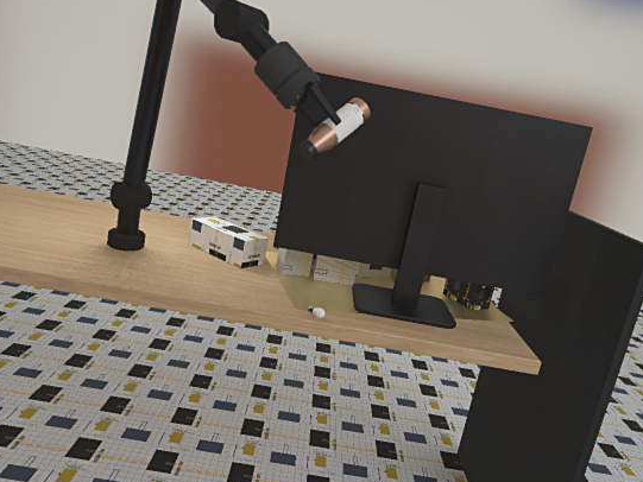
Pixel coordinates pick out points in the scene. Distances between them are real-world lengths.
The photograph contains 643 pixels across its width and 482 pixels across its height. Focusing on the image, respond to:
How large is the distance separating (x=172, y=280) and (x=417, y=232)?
51.0 cm

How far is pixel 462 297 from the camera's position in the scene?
49.62 inches

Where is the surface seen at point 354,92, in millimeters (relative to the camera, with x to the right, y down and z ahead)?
(67, -301, 1060)

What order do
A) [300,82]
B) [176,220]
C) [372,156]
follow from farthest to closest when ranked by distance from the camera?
1. [176,220]
2. [372,156]
3. [300,82]

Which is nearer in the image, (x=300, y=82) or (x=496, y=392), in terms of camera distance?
(x=300, y=82)

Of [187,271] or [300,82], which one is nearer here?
[300,82]

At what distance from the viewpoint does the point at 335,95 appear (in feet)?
3.487

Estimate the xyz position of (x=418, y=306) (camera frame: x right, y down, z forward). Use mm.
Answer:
(215, 145, 1165)

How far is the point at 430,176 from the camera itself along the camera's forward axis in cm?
109.8

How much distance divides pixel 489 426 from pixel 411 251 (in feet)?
2.414

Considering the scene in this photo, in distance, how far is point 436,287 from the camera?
1.359m

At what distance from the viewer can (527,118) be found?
1063 mm

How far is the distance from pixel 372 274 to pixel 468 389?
3.694ft

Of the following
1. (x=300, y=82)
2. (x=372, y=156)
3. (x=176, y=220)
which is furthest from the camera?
(x=176, y=220)

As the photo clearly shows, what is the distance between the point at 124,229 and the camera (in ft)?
3.926

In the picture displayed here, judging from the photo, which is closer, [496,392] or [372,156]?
[372,156]

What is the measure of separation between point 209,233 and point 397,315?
0.493 metres

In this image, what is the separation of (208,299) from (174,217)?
0.598 metres

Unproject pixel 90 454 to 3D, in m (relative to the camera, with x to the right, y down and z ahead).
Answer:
(-0.623, 0.576, 1.469)

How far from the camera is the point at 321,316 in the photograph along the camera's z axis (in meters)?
1.020

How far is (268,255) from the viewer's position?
4.457 ft

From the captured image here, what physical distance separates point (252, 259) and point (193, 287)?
0.694 ft

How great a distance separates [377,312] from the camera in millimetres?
1090
